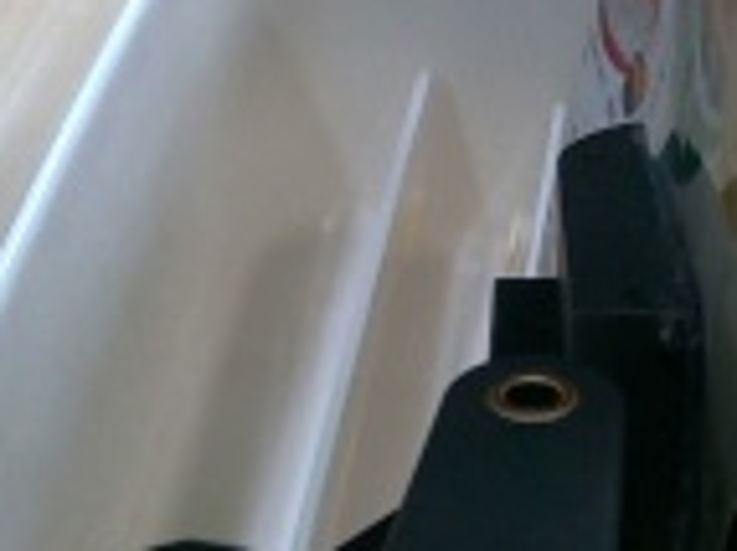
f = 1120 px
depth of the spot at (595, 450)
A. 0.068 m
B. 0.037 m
A.
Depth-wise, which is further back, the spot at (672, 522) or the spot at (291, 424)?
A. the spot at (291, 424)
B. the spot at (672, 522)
A.
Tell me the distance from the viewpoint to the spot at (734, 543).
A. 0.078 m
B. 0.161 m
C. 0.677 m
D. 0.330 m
A.
